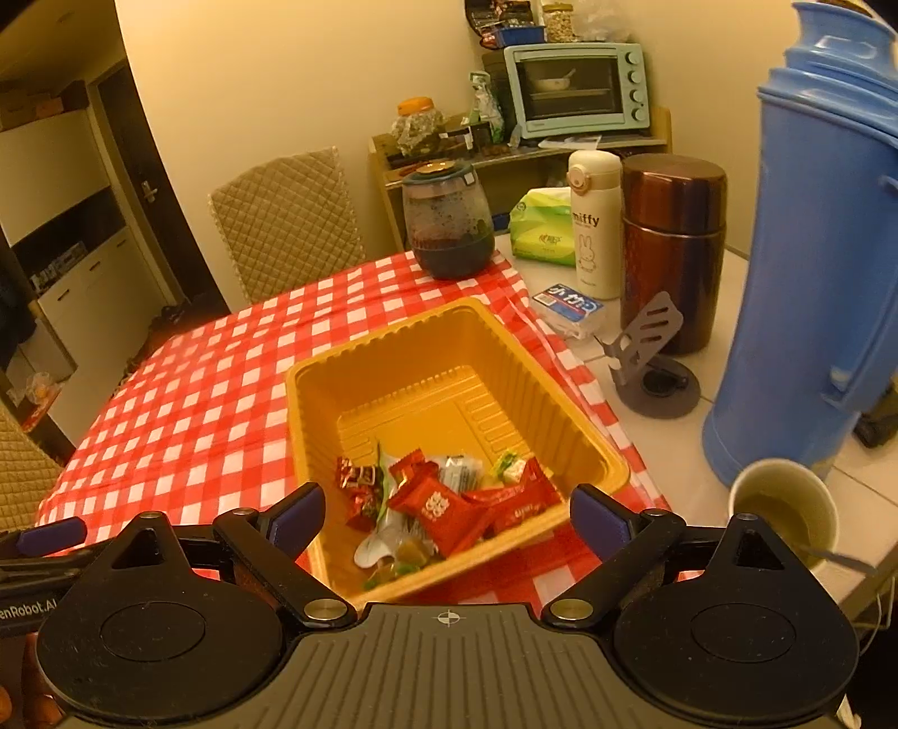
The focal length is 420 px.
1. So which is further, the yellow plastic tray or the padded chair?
The padded chair
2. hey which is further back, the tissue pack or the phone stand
The tissue pack
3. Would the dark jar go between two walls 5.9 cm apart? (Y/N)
N
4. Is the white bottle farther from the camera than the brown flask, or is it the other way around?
The white bottle
